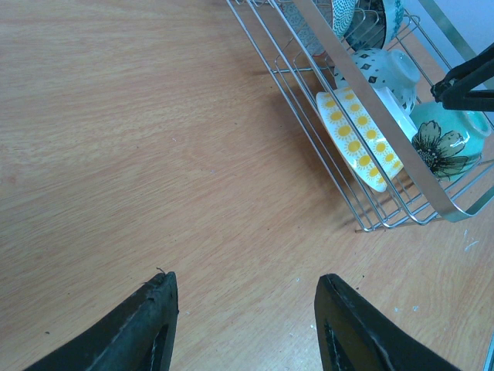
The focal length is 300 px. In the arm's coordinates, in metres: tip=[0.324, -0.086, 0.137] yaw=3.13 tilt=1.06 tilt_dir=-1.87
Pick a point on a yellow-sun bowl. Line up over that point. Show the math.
Yellow-sun bowl: at (353, 146)
Going straight down, the gripper lands at: (157, 325)
Offset right in the picture: about 0.135 m
Offset up in the picture: about 0.147 m
Picture right, in the arm's axes = (cos(yaw), sin(yaw)) = (cos(3.13), sin(3.13)) = (-1.000, 0.012)
Picture up, in the arm's axes = (-sin(yaw), cos(yaw)) = (-0.012, -1.000)
Move = offset right * picture right + offset up * picture up = 0.135 * (-1.000, 0.012) + 0.147 * (-0.012, -1.000) = (-0.137, -0.145) m
New position = tip + move = (0.324, -0.086) + (-0.137, -0.145) = (0.187, -0.231) m
Length of the move = sqrt((-0.137)^2 + (-0.145)^2) = 0.199 m
Lined up before moving (within 0.02 m)? 0.199 >= 0.02, so no
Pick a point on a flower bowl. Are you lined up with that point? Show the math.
Flower bowl: at (444, 142)
Going straight down, the gripper lands at: (157, 325)
Offset right in the picture: about 0.299 m
Offset up in the picture: about 0.211 m
Picture right, in the arm's axes = (cos(yaw), sin(yaw)) = (cos(3.13), sin(3.13)) = (-1.000, 0.012)
Picture up, in the arm's axes = (-sin(yaw), cos(yaw)) = (-0.012, -1.000)
Move = offset right * picture right + offset up * picture up = 0.299 * (-1.000, 0.012) + 0.211 * (-0.012, -1.000) = (-0.302, -0.207) m
New position = tip + move = (0.324, -0.086) + (-0.302, -0.207) = (0.022, -0.293) m
Length of the move = sqrt((-0.302)^2 + (-0.207)^2) = 0.366 m
Lined up (within 0.02 m)? 0.366 >= 0.02, so no
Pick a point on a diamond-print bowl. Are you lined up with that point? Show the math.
Diamond-print bowl: at (382, 69)
Going straight down, the gripper lands at: (157, 325)
Offset right in the picture: about 0.194 m
Offset up in the picture: about 0.267 m
Picture right, in the arm's axes = (cos(yaw), sin(yaw)) = (cos(3.13), sin(3.13)) = (-1.000, 0.012)
Picture up, in the arm's axes = (-sin(yaw), cos(yaw)) = (-0.012, -1.000)
Move = offset right * picture right + offset up * picture up = 0.194 * (-1.000, 0.012) + 0.267 * (-0.012, -1.000) = (-0.197, -0.265) m
New position = tip + move = (0.324, -0.086) + (-0.197, -0.265) = (0.127, -0.351) m
Length of the move = sqrt((-0.197)^2 + (-0.265)^2) = 0.330 m
Lined up (within 0.02 m)? 0.330 >= 0.02, so no
